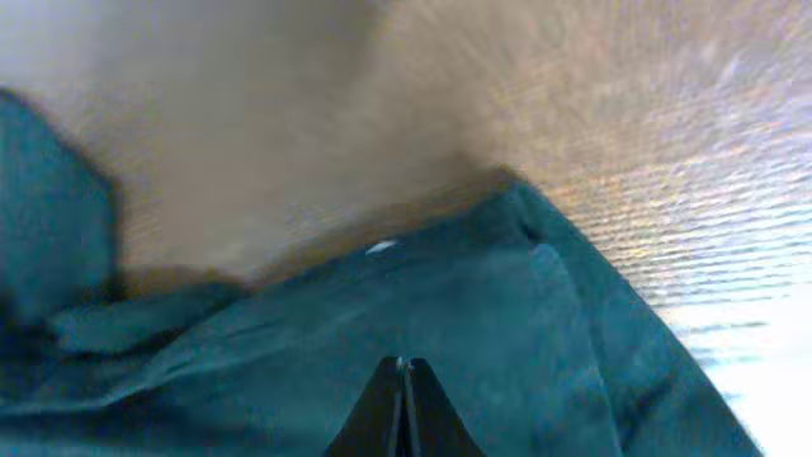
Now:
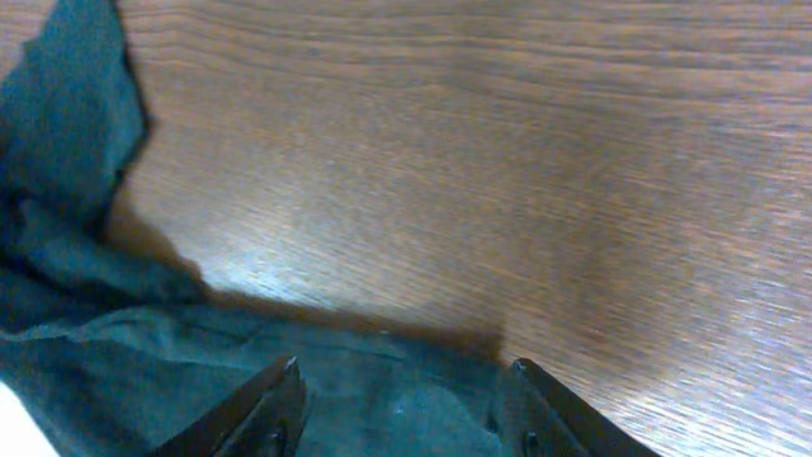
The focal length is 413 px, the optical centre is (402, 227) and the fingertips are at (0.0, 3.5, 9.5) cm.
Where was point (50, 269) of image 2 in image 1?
[104, 346]
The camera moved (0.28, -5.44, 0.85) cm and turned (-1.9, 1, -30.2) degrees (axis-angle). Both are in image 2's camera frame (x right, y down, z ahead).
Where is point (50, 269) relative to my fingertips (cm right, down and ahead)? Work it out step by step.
Same point in image 1: (104, 346)
Lens distortion: small
Without the rotation = (104, 346) rotated by (1.9, -1, 30.2) degrees = (78, 164)
Parallax in y = 164 - 269 = -105 px
Pixels from centre = 164 - 227 = -63 px
Depth = (focal length · move down - pixels from centre · move ahead) / parallax = (413 · (-5.44) - (-63) · 0.85) / (-105) = (-2246.72 - (-53.55)) / (-105) = -2193.17 / (-105) = 20.9 cm
Right of the camera ≈ -18.1 cm
Down from the camera ≈ 2.2 cm
Offset = (right, down, depth) - fingertips = (-18.1, 2.2, 20.9) - (0.0, 3.5, 9.5) = (-18.1, -1.3, 11.4) cm
Between the fingers? no
